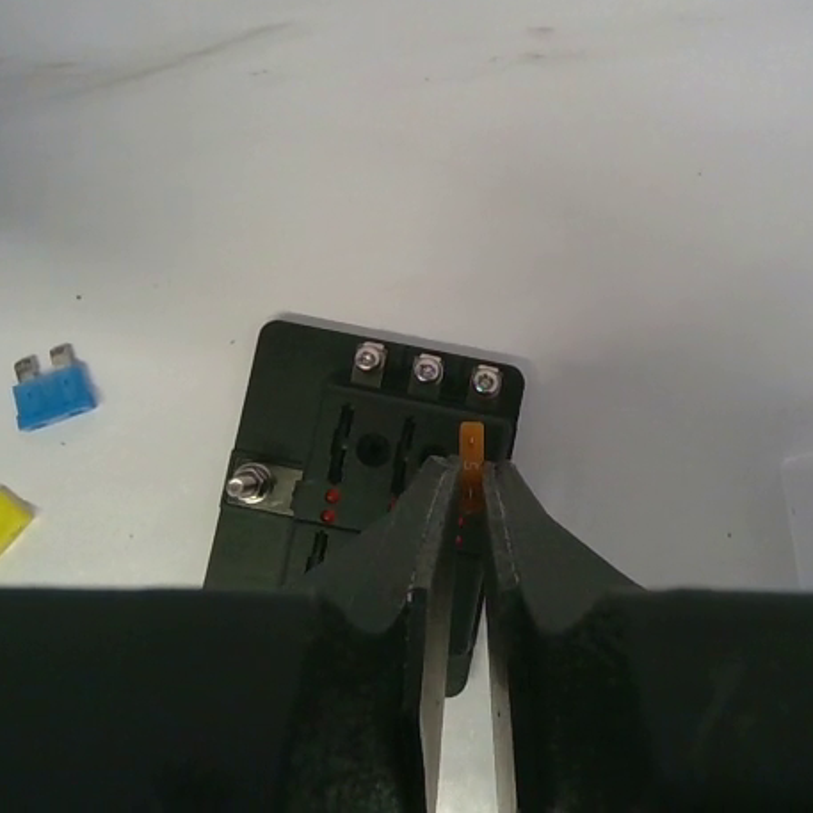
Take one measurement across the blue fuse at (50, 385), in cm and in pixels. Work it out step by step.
True size ≈ 2.0 cm
Edge pixels: (14, 399), (86, 373)
Apparent size = √((86 − 14)² + (399 − 373)²) = 77 px
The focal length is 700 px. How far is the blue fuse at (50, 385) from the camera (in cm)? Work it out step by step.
Distance from the camera = focal length × true size ÷ apparent size = 700 × 2.0 ÷ 77 = 18.2 cm
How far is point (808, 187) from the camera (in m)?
0.19
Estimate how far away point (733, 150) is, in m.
0.19
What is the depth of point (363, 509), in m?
0.16
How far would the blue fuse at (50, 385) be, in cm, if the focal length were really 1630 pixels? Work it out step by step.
Distance from the camera = focal length × true size ÷ apparent size = 1630 × 2.0 ÷ 77 = 42.3 cm
